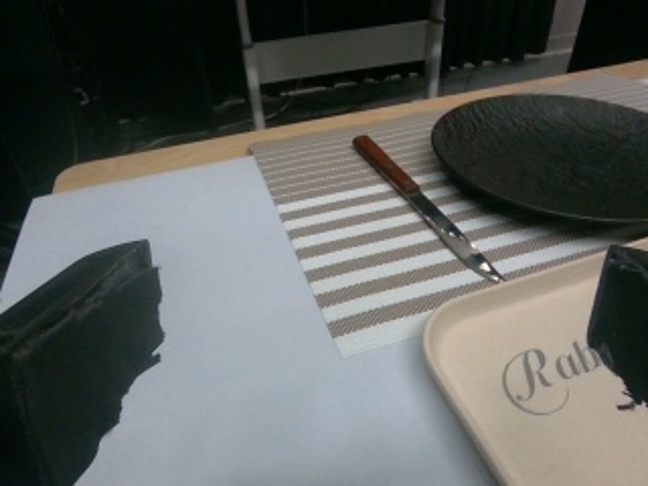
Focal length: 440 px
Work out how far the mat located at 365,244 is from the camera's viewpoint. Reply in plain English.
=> It's roughly 0.292 m from the lens.
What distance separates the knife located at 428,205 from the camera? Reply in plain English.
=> That's 0.314 m.
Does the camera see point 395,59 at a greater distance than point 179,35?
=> yes
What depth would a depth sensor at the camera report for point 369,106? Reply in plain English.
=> 2.033 m.
